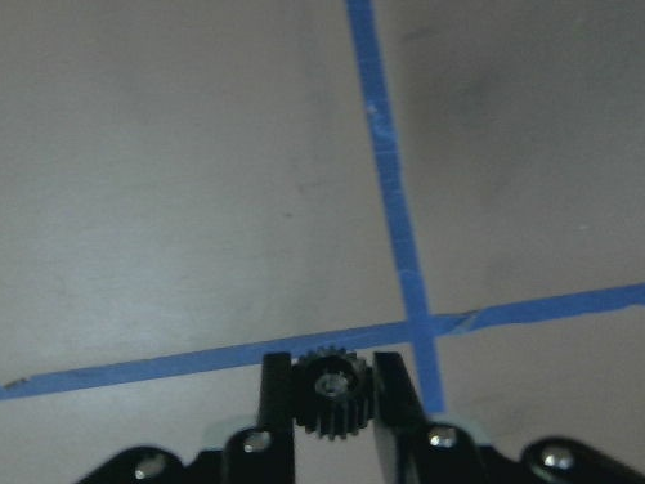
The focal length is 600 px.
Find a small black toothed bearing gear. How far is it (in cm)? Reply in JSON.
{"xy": [334, 381], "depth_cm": 15.4}
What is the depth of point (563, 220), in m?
0.242
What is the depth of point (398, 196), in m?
0.244
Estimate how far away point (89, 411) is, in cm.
27.3
